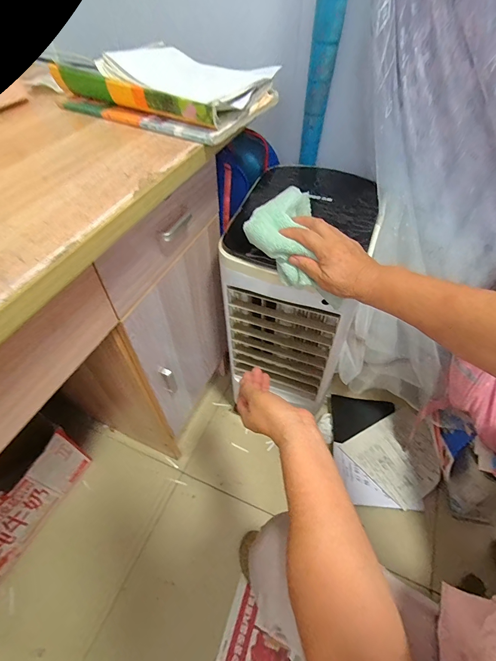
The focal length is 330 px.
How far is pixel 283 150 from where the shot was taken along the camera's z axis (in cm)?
72.1

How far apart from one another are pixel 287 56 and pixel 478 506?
3.251 feet

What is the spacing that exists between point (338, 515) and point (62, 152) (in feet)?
1.612

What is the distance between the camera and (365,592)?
28.0 centimetres

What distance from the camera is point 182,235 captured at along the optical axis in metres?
0.486

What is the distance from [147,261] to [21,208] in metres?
0.153

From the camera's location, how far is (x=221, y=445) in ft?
2.884

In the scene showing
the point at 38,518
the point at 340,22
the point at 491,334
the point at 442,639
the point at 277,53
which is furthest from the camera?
the point at 38,518

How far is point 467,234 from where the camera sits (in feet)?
1.905

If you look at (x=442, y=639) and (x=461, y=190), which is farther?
(x=461, y=190)

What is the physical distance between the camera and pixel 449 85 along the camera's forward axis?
458 millimetres

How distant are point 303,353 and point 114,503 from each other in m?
0.597

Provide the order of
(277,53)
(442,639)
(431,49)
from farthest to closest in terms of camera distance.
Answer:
(277,53)
(431,49)
(442,639)

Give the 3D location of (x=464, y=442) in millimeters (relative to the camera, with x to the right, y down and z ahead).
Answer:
(462, 240, 702)

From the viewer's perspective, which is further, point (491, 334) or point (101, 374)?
point (101, 374)

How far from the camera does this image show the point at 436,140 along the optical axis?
0.508m

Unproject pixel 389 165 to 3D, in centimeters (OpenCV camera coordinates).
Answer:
(22.9, -26.6, 53.1)

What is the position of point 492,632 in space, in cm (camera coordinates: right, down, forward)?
(17.7, 21.8, 23.8)

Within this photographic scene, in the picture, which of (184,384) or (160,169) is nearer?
(160,169)

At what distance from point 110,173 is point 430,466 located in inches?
37.04

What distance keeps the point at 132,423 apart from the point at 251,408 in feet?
1.537

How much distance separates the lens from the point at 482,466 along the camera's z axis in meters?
0.648

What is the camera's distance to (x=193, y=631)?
2.151ft
